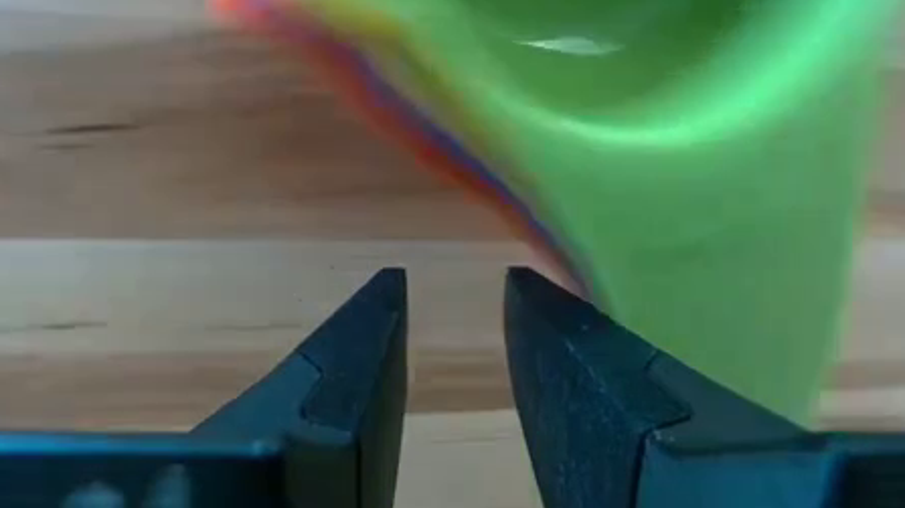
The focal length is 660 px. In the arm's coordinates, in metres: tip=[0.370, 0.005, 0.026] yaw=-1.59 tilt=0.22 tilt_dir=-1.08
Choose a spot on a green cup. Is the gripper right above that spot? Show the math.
Green cup: at (663, 1)
Going straight down, the gripper lands at: (416, 231)
Gap right in the picture ≈ 0.056 m
Gap up in the picture ≈ 0.049 m
Picture right, in the arm's axes = (cos(yaw), sin(yaw)) = (cos(-1.59), sin(-1.59)) = (-0.019, -1.000)
Picture up, in the arm's axes = (-sin(yaw), cos(yaw)) = (1.000, -0.019)
Move = gap right × picture right + gap up × picture up = 0.056 × (-0.019, -1.000) + 0.049 × (1.000, -0.019) = (0.048, -0.057) m
Goal = tip + move = (0.370, 0.005) + (0.048, -0.057) = (0.418, -0.052) m
Length of the move = √(0.048² + (-0.057)²) = 0.075 m
Lined up (within 0.02 m)? 0.075 ≥ 0.02, so no
